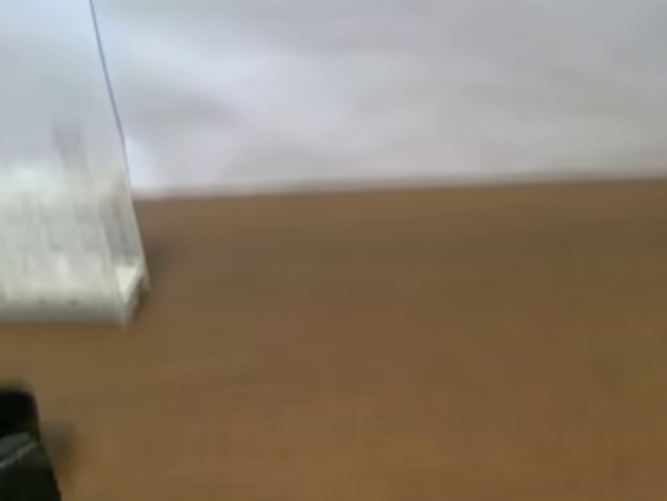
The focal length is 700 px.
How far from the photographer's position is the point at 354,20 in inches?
22.52

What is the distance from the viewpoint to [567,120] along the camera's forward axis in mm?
606

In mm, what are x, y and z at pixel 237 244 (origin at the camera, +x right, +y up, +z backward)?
(-74, 5, -560)

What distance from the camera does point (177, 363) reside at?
427 mm

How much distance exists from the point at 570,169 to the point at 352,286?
26.6 cm

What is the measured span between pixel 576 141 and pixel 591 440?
1.136 feet

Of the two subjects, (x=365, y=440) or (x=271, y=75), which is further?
(x=271, y=75)

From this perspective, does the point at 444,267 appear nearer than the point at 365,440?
No

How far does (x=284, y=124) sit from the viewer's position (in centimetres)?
61.7

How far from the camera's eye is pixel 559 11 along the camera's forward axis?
0.562m

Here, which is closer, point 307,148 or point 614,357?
point 614,357

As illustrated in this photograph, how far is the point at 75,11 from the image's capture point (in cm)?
57.7

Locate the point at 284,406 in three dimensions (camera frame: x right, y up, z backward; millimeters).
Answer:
(-26, -86, -386)

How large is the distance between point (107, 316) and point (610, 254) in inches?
14.18

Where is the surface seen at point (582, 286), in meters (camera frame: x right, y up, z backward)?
(0.174, -0.025, -0.470)

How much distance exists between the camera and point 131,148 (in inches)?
24.94

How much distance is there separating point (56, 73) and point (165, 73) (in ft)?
0.294

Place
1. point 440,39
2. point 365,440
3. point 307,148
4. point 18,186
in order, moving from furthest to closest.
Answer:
point 307,148
point 440,39
point 18,186
point 365,440

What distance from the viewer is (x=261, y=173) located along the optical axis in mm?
641

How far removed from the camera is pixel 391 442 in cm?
35.4

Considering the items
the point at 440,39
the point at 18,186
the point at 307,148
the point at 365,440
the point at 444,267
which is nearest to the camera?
the point at 365,440

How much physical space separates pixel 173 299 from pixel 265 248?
89mm

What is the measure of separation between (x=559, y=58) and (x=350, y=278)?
26.8 cm
